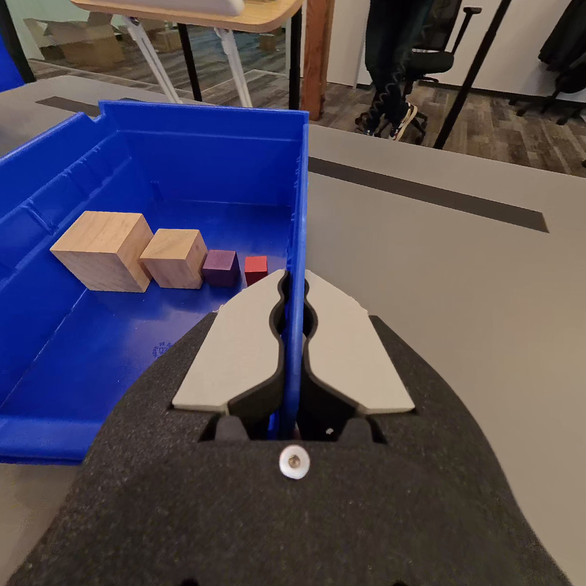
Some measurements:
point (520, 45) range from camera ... 277.7 centimeters.
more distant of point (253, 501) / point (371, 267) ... Point (371, 267).
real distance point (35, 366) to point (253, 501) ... 22.9 centimeters.
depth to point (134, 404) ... 6.3 centimeters.
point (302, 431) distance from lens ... 16.1 centimeters.
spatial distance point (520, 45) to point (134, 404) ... 470.6 centimeters.
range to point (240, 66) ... 33.1 centimeters.
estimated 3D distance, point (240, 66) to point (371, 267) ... 32.4 centimeters.
